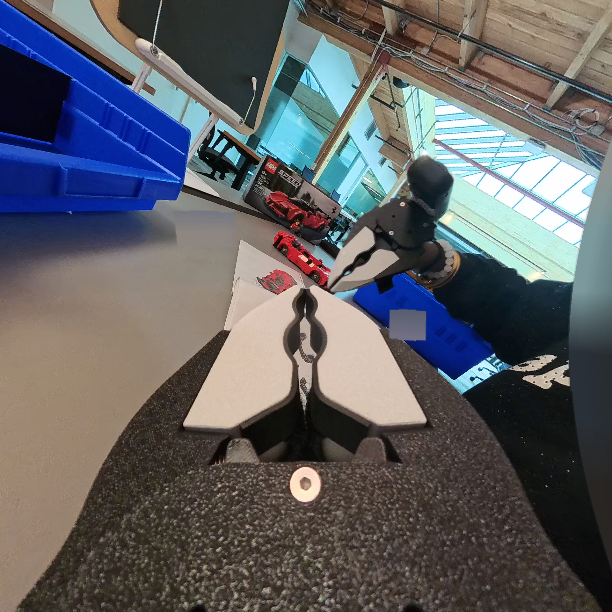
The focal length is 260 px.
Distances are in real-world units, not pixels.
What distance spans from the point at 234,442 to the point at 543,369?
339 millimetres

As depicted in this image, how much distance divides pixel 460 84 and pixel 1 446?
5368 mm

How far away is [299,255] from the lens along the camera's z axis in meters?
0.52

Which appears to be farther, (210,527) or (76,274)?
(76,274)

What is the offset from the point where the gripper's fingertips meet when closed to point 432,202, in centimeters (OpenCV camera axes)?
(13.4, -10.0, 12.6)

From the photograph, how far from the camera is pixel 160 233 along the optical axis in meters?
0.30

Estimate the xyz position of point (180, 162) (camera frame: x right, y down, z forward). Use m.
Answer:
(-0.143, -0.164, 0.292)

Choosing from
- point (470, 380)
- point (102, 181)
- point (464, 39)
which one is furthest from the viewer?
point (464, 39)

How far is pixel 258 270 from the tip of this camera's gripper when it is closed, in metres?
0.26

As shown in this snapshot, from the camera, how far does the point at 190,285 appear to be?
0.25m

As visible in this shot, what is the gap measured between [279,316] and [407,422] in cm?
5.9

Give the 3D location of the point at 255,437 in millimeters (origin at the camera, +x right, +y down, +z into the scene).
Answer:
(-13, 35, 67)

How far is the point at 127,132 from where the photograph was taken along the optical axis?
0.29m

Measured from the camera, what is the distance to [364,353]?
85 millimetres

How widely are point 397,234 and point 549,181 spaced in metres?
6.88

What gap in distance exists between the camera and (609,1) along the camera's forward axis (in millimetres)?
2285

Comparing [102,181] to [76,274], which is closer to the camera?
[76,274]

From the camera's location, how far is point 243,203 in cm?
72.1

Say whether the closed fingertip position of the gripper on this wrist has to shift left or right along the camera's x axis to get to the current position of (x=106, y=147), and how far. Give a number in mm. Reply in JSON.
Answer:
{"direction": "left", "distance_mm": 229}

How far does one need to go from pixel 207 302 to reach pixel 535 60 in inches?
201.34

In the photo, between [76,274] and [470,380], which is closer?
[76,274]

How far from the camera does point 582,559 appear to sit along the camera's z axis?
0.14 m

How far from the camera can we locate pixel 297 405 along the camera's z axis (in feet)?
0.26

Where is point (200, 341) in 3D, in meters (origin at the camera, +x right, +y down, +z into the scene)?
(-0.083, 0.028, 0.201)

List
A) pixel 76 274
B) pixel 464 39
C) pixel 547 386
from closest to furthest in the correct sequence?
1. pixel 76 274
2. pixel 547 386
3. pixel 464 39

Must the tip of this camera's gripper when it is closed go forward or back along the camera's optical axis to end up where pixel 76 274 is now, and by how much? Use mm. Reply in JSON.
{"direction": "forward", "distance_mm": 37}

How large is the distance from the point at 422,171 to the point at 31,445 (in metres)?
0.33
